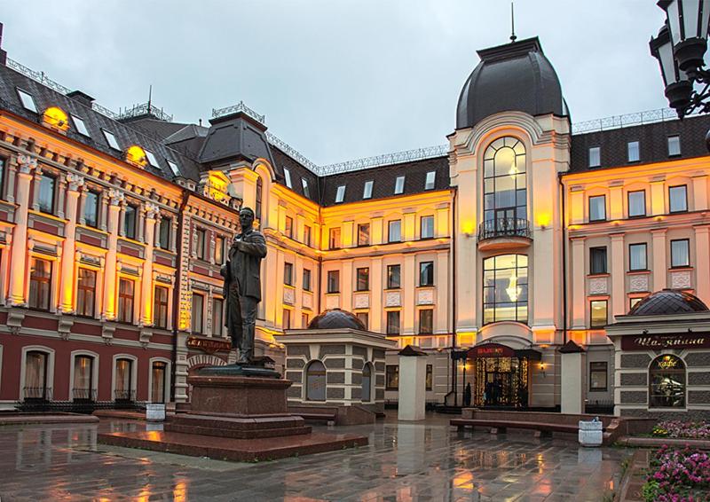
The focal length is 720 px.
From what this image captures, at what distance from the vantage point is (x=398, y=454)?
48.1 feet

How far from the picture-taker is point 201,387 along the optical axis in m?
14.4

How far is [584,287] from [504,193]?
669 centimetres

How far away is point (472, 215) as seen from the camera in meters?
40.7

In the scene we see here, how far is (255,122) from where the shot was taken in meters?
41.3

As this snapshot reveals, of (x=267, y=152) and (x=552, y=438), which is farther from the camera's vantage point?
(x=267, y=152)

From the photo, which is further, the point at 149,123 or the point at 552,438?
the point at 149,123

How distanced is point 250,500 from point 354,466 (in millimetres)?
3780

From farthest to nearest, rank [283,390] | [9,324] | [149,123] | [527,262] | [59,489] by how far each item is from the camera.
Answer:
[149,123]
[527,262]
[9,324]
[283,390]
[59,489]

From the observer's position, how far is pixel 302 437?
1444 cm

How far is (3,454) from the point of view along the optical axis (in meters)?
12.5

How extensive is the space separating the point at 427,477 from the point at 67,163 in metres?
21.5

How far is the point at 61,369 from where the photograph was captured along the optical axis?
2698 centimetres

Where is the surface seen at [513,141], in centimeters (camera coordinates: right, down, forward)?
(877, -607, 4006)

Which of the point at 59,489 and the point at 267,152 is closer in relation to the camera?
the point at 59,489

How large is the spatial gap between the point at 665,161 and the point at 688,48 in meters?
32.9

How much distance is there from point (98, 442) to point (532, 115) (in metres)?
31.1

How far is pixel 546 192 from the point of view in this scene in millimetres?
38781

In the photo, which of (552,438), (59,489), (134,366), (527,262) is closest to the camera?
(59,489)

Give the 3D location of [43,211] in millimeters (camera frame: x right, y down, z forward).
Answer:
(-11520, -1463, 26812)

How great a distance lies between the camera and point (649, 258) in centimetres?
3703

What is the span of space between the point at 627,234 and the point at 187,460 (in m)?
31.2

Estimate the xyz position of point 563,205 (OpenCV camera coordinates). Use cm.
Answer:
(1127, -247, 3919)
